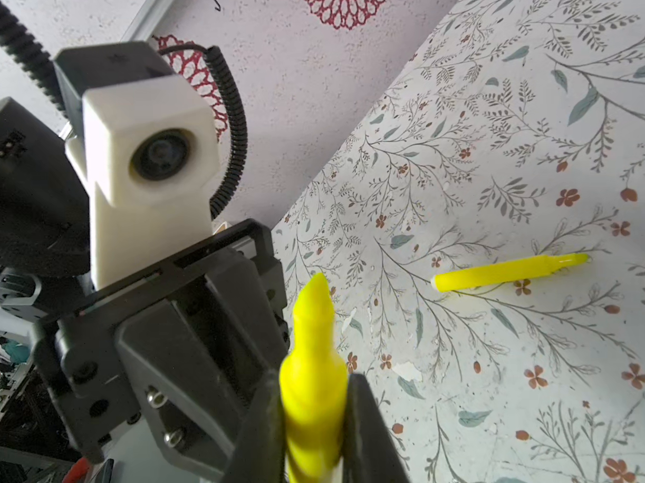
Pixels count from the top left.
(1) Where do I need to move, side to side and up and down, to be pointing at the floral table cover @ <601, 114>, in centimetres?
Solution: Right 24.8 centimetres, up 0.9 centimetres
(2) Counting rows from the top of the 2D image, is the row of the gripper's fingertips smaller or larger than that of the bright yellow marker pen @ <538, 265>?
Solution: Larger
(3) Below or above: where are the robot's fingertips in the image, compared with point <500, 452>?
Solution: Above
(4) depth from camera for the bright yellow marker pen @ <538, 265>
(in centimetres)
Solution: About 27.5 centimetres
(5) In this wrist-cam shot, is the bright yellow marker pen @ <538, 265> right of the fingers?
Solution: Yes
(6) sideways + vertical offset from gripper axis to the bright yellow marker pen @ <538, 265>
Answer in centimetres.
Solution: Right 17.2 centimetres, down 8.1 centimetres
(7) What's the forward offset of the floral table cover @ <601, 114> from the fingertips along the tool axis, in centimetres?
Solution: About 24.5 centimetres
